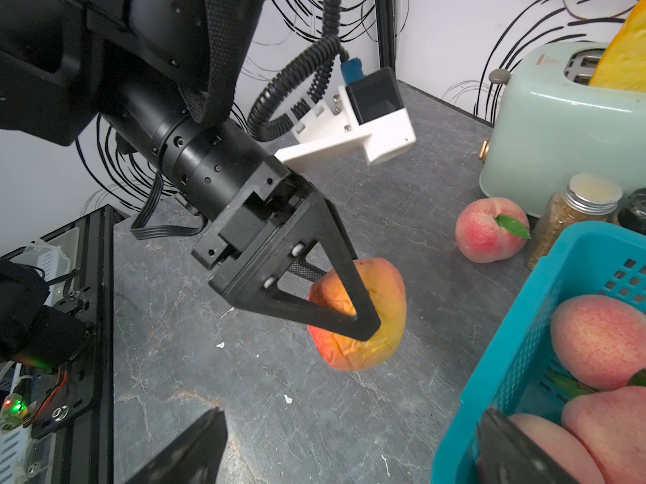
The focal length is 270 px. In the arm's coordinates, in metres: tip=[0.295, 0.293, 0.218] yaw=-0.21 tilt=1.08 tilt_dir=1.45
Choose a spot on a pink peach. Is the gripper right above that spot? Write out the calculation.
Pink peach: pixel (485, 240)
Going straight down, the gripper lands at: (389, 427)
Gap right in the image ≈ 0.121 m
Gap up in the image ≈ 0.165 m
Image right, in the arm's axes = (cos(yaw), sin(yaw)) = (cos(-0.21), sin(-0.21)) = (0.978, -0.208)
Image up, in the arm's axes = (-sin(yaw), cos(yaw)) = (0.208, 0.978)
Move = gap right × image right + gap up × image up = 0.121 × (0.978, -0.208) + 0.165 × (0.208, 0.978) = (0.153, 0.136) m
Goal = tip + move = (0.295, 0.293) + (0.153, 0.136) = (0.448, 0.429) m
Length of the move = √(0.153² + 0.136²) = 0.205 m
Lined up (within 0.02 m)? 0.205 ≥ 0.02, so no
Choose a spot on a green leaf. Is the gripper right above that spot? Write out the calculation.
Green leaf: pixel (509, 222)
Going straight down, the gripper lands at: (389, 427)
Gap right in the image ≈ 0.150 m
Gap up in the image ≈ 0.179 m
Image right, in the arm's axes = (cos(yaw), sin(yaw)) = (cos(-0.21), sin(-0.21)) = (0.978, -0.208)
Image up, in the arm's axes = (-sin(yaw), cos(yaw)) = (0.208, 0.978)
Move = gap right × image right + gap up × image up = 0.150 × (0.978, -0.208) + 0.179 × (0.208, 0.978) = (0.184, 0.144) m
Goal = tip + move = (0.295, 0.293) + (0.184, 0.144) = (0.479, 0.437) m
Length of the move = √(0.184² + 0.144²) = 0.234 m
Lined up (within 0.02 m)? 0.234 ≥ 0.02, so no
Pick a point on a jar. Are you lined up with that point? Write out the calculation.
Jar: pixel (590, 197)
Going straight down, the gripper lands at: (389, 427)
Gap right in the image ≈ 0.201 m
Gap up in the image ≈ 0.162 m
Image right, in the arm's axes = (cos(yaw), sin(yaw)) = (cos(-0.21), sin(-0.21)) = (0.978, -0.208)
Image up, in the arm's axes = (-sin(yaw), cos(yaw)) = (0.208, 0.978)
Move = gap right × image right + gap up × image up = 0.201 × (0.978, -0.208) + 0.162 × (0.208, 0.978) = (0.230, 0.117) m
Goal = tip + move = (0.295, 0.293) + (0.230, 0.117) = (0.525, 0.410) m
Length of the move = √(0.230² + 0.117²) = 0.258 m
Lined up (within 0.02 m)? 0.258 ≥ 0.02, so no
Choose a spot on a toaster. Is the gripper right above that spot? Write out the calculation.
Toaster: pixel (568, 128)
Going straight down, the gripper lands at: (389, 427)
Gap right in the image ≈ 0.206 m
Gap up in the image ≈ 0.237 m
Image right, in the arm's axes = (cos(yaw), sin(yaw)) = (cos(-0.21), sin(-0.21)) = (0.978, -0.208)
Image up, in the arm's axes = (-sin(yaw), cos(yaw)) = (0.208, 0.978)
Move = gap right × image right + gap up × image up = 0.206 × (0.978, -0.208) + 0.237 × (0.208, 0.978) = (0.251, 0.189) m
Goal = tip + move = (0.295, 0.293) + (0.251, 0.189) = (0.546, 0.482) m
Length of the move = √(0.251² + 0.189²) = 0.314 m
Lined up (within 0.02 m)? 0.314 ≥ 0.02, so no
